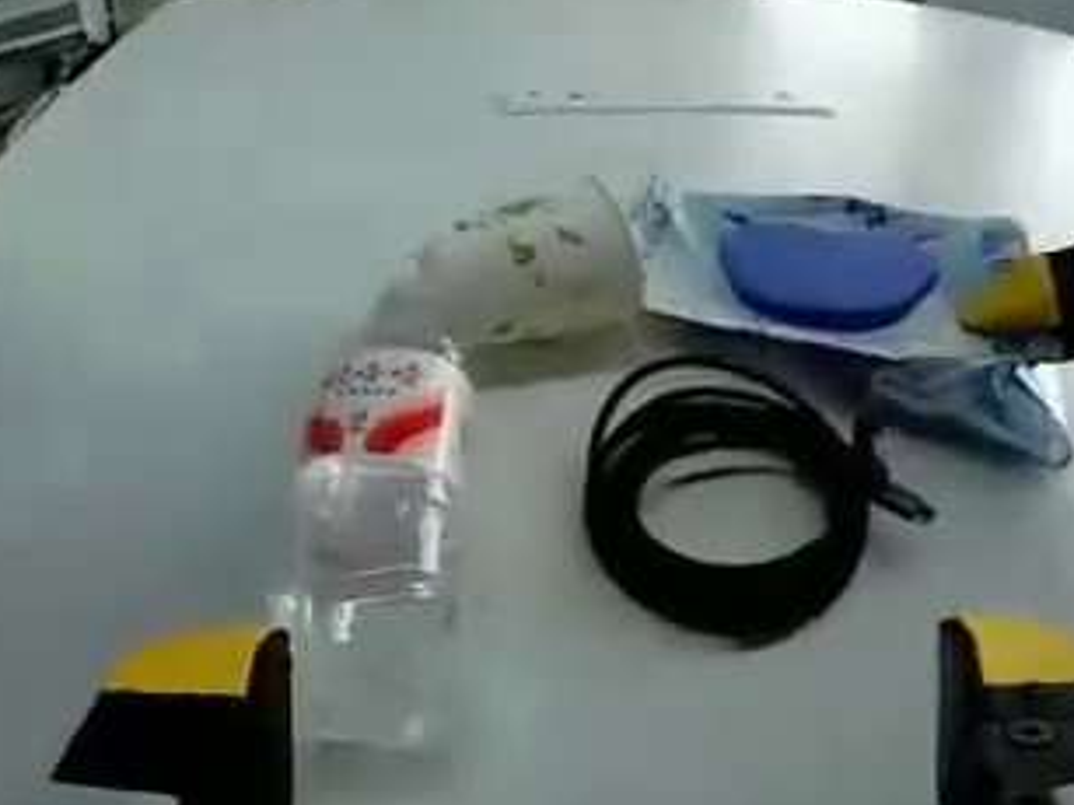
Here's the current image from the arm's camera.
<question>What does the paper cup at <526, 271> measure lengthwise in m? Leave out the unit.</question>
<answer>0.085</answer>
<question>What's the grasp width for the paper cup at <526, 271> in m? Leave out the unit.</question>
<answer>0.059</answer>
